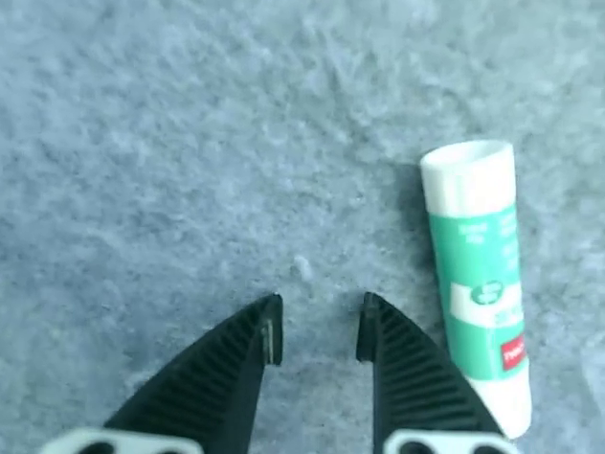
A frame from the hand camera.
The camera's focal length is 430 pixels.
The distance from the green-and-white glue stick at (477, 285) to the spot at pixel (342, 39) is 7 cm.
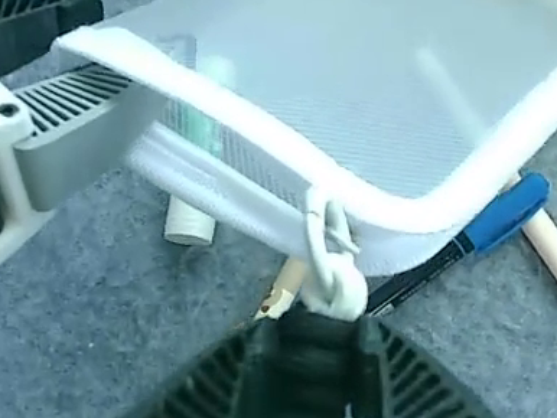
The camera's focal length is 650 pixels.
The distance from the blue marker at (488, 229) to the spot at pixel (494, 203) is 1 cm.
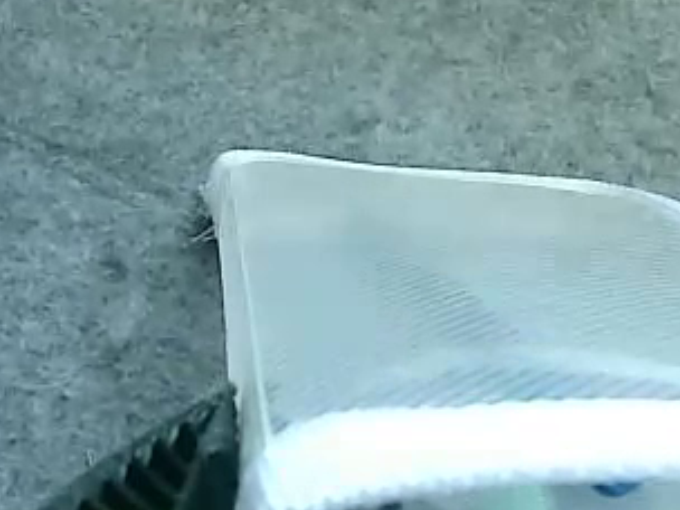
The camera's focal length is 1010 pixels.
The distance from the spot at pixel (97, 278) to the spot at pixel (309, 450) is 18 cm.
